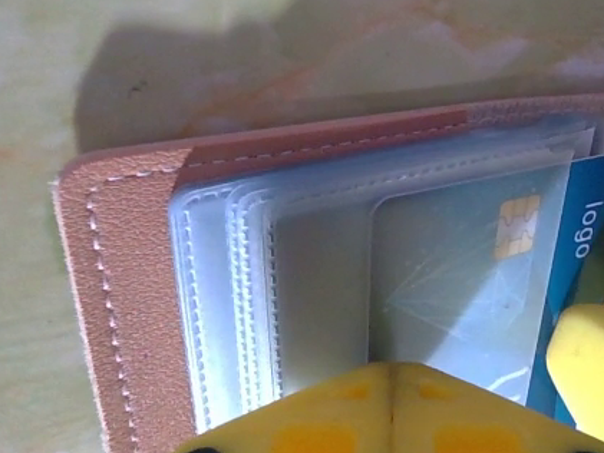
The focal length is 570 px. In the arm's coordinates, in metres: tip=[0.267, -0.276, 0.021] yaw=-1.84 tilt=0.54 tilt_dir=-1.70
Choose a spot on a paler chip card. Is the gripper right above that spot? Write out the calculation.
Paler chip card: pixel (456, 270)
Spot straight below the gripper: (392, 357)
Gap right in the image ≈ 0.011 m
Gap up in the image ≈ 0.014 m
Image right, in the arm's axes = (cos(yaw), sin(yaw)) = (cos(-1.84), sin(-1.84)) = (-0.266, -0.964)
Image up, in the arm's axes = (-sin(yaw), cos(yaw)) = (0.964, -0.266)
Move = gap right × image right + gap up × image up = 0.011 × (-0.266, -0.964) + 0.014 × (0.964, -0.266) = (0.011, -0.014) m
Goal = tip + move = (0.267, -0.276) + (0.011, -0.014) = (0.278, -0.290) m
Length of the move = √(0.011² + (-0.014)²) = 0.018 m
Lined up (within 0.02 m)? 0.018 < 0.02, so yes
